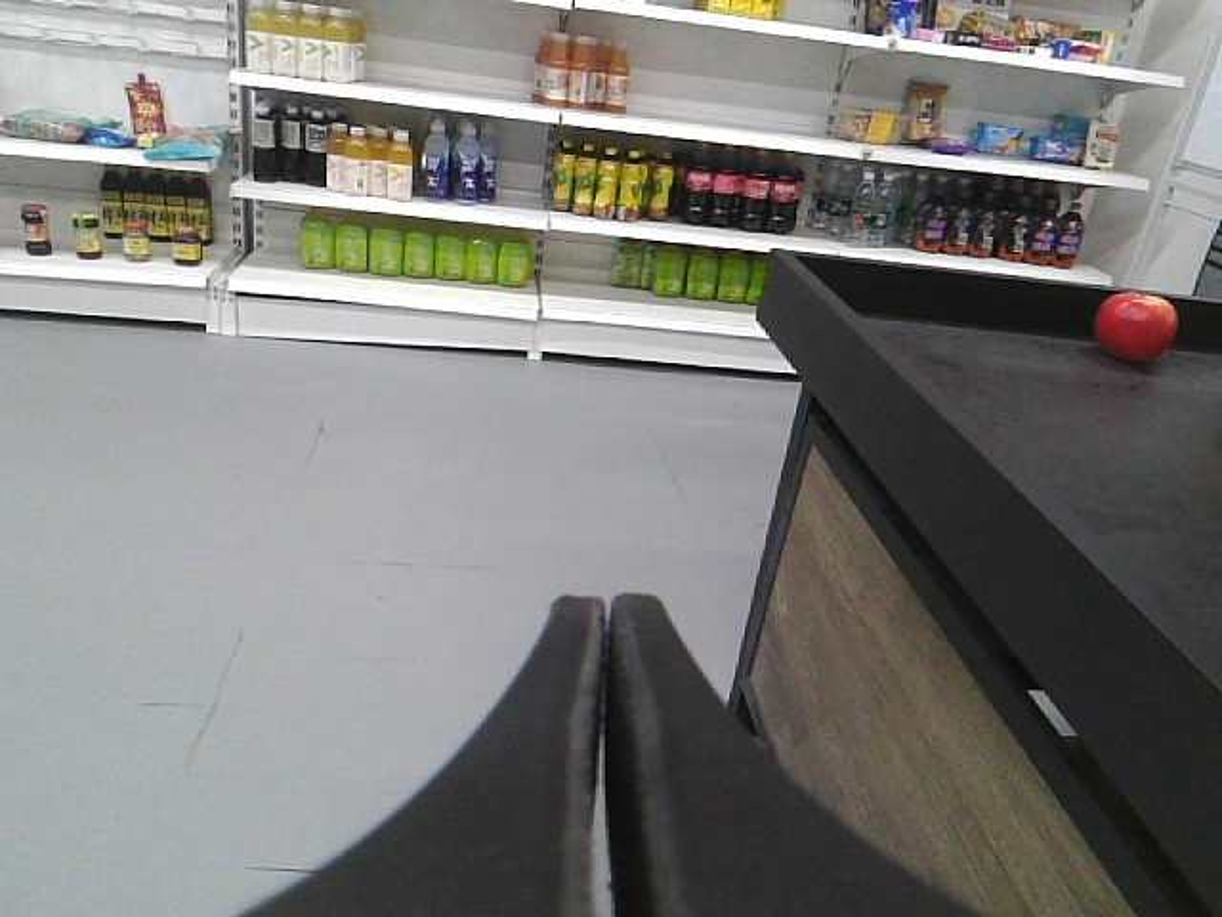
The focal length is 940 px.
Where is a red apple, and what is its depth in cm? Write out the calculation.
Position in the image: (1135, 323)
Edge pixels: (1130, 359), (1140, 293)
Size in pixels = sqrt((1140 - 1130)^2 + (359 - 293)^2) = 67 px
Actual size ≈ 8.5 cm
Depth = focal length * actual size / size in pixels = 940 * 8.5 / 67 = 119.3 cm
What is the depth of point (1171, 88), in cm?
296.5
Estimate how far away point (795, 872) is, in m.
0.063
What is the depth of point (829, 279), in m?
1.241
